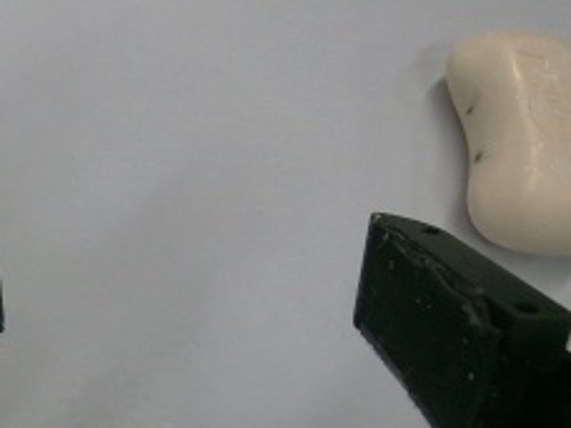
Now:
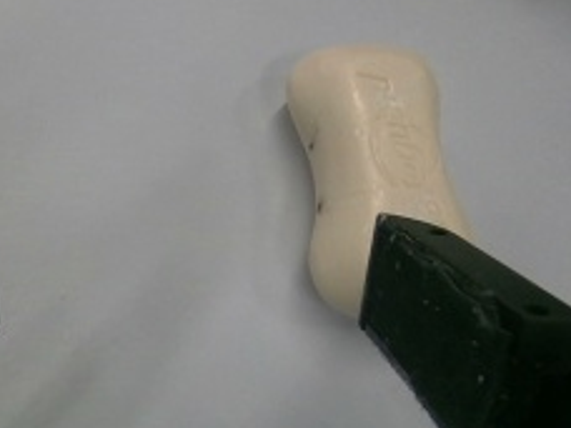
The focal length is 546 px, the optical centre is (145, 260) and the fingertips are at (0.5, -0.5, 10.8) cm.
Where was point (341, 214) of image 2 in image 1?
[501, 161]
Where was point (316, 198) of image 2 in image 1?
[472, 152]
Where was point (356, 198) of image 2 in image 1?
[517, 148]
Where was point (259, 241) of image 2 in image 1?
[417, 187]
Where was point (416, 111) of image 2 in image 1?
[568, 83]
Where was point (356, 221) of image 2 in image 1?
[516, 167]
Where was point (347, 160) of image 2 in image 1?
[507, 119]
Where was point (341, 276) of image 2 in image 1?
[499, 212]
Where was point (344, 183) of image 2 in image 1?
[504, 137]
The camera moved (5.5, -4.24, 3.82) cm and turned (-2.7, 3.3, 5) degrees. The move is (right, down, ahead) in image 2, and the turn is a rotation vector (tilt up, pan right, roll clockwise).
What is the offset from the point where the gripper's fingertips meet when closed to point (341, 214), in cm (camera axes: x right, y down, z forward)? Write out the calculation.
Match in image 1: (501, 161)
Lens distortion: small
With the camera's turn undone = (501, 161) rotated by (2.7, -3.3, -5) degrees = (451, 109)
Parallax in x = 451 - 341 = 110 px
Pixels from centre = 451 - 145 = 306 px
Depth = (focal length * move right - pixels from centre * move ahead) / parallax = (546 * 5.5 - 306 * 3.82) / 110 = (3003 - 1168.92) / 110 = 1834.08 / 110 = 16.7 cm
Right of the camera = (x - centre x) * depth / focal length = (341 - 145) * 16.7 / 546 = 6.0 cm
Down from the camera = (y - centre y) * depth / focal length = (214 - 260) * 16.7 / 546 = -1.4 cm
From the fingertips = (right, down, depth) - fingertips = (6.0, -1.4, 16.7) - (0.5, -0.5, 10.8) = (5.5, -0.9, 5.9) cm
If I closed now, would that point be between the fingertips? no
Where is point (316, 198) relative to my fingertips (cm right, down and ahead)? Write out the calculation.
Match in image 1: (472, 152)
Lens distortion: small
With the camera's turn undone = (472, 152) rotated by (2.7, -3.3, -5) degrees = (423, 103)
Parallax in x = 423 - 316 = 107 px
Pixels from centre = 423 - 145 = 278 px
Depth = (focal length * move right - pixels from centre * move ahead) / parallax = (546 * 5.5 - 278 * 3.82) / 107 = (3003 - 1061.96) / 107 = 1941.04 / 107 = 18.1 cm
Right of the camera = (x - centre x) * depth / focal length = (316 - 145) * 18.1 / 546 = 5.7 cm
Down from the camera = (y - centre y) * depth / focal length = (198 - 260) * 18.1 / 546 = -2.1 cm
From the fingertips = (right, down, depth) - fingertips = (5.7, -2.1, 18.1) - (0.5, -0.5, 10.8) = (5.2, -1.6, 7.3) cm
If I closed now, would that point be between the fingertips? no
